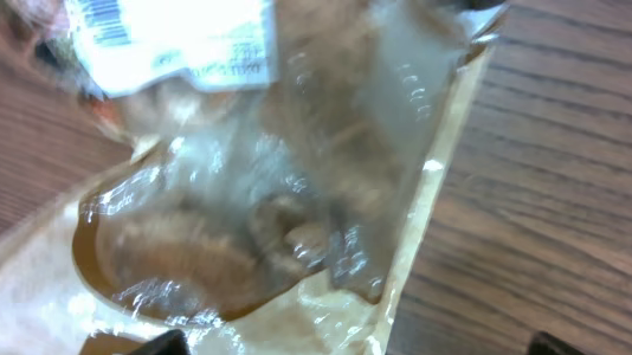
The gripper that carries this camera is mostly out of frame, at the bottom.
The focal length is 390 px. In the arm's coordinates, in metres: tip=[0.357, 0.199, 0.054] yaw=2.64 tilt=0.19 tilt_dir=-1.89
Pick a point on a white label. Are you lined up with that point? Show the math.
White label: at (147, 40)
Going straight down, the gripper lands at: (360, 265)
Offset right in the image ≈ -0.075 m
Offset up in the image ≈ 0.082 m
Image right, in the arm's axes = (cos(yaw), sin(yaw)) = (cos(2.64), sin(2.64)) = (-0.877, 0.481)
Image up, in the arm's axes = (-sin(yaw), cos(yaw)) = (-0.481, -0.877)
Move = offset right × image right + offset up × image up = -0.075 × (-0.877, 0.481) + 0.082 × (-0.481, -0.877) = (0.026, -0.108) m
Target = tip + move = (0.357, 0.199) + (0.026, -0.108) = (0.383, 0.091) m
Length of the move = √(0.026² + (-0.108)²) = 0.111 m
Lined up (within 0.02 m)? 0.111 ≥ 0.02, so no
